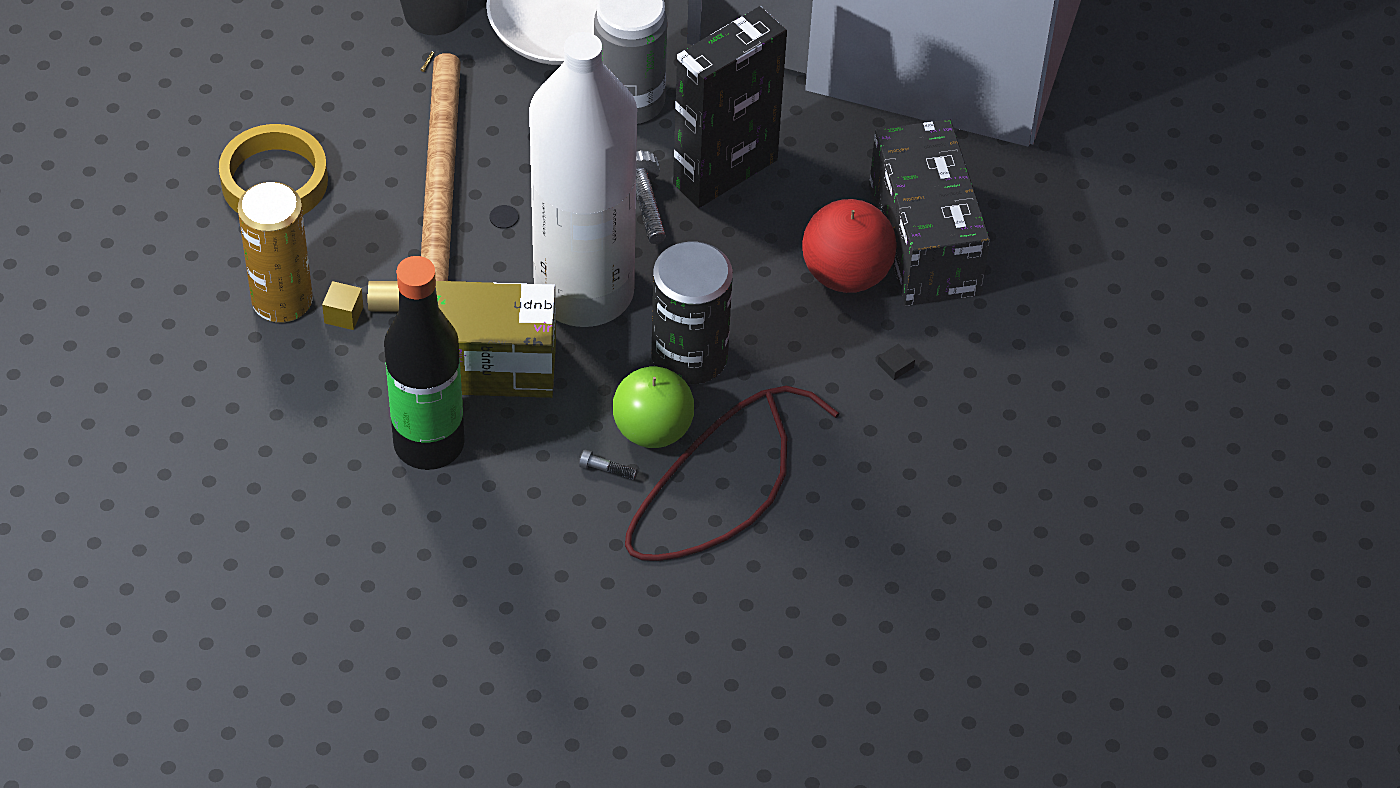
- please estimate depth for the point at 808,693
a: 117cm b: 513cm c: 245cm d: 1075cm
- c
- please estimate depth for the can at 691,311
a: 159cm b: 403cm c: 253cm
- c
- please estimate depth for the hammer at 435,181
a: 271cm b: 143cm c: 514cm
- a
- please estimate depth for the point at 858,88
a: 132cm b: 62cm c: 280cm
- c
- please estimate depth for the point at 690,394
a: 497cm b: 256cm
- b
